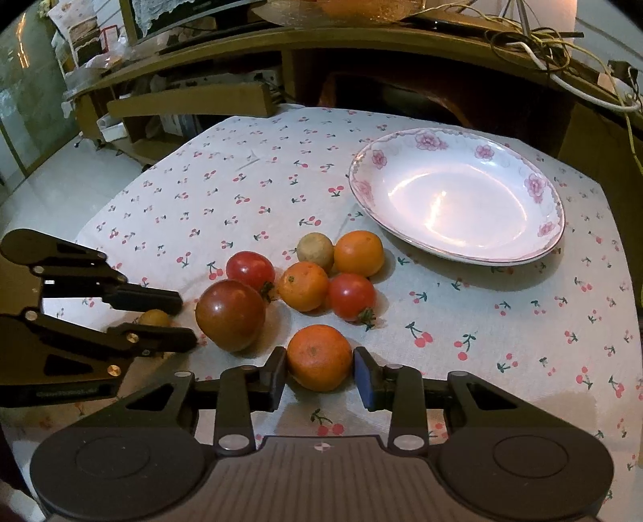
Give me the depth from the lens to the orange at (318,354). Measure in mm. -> 136 mm
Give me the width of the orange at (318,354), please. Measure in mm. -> 33 mm
